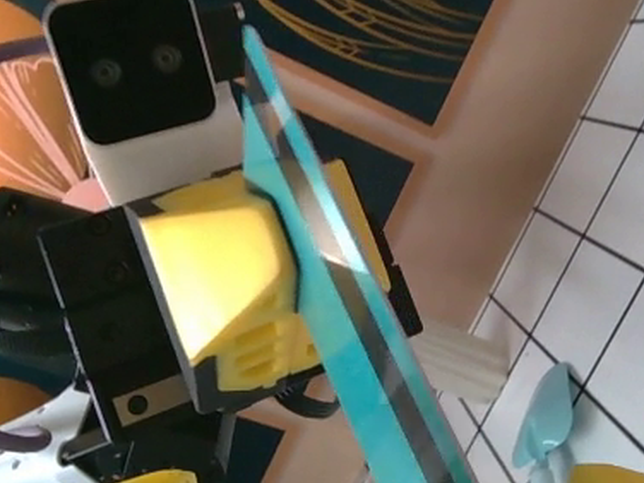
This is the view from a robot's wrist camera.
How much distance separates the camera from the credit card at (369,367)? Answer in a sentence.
Relative to the camera, the credit card at (369,367) sits at a depth of 9.9 cm.
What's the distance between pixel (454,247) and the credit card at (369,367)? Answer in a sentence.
A string stretched from pixel (454,247) to the credit card at (369,367) would measure 66.4 cm.
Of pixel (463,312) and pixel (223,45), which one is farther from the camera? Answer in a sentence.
Of pixel (223,45) and pixel (463,312), the one with the larger depth is pixel (463,312).
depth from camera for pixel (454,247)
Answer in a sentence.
The distance from the camera to pixel (454,247) is 74.8 cm.
